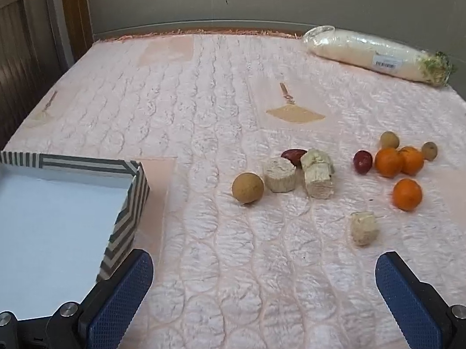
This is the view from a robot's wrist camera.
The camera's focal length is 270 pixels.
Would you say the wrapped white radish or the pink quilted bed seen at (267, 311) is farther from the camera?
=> The wrapped white radish.
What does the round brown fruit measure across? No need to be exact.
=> 28 millimetres.
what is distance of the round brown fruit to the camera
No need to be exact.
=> 225 millimetres.
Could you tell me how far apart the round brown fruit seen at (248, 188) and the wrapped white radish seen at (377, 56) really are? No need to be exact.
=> 397 millimetres.
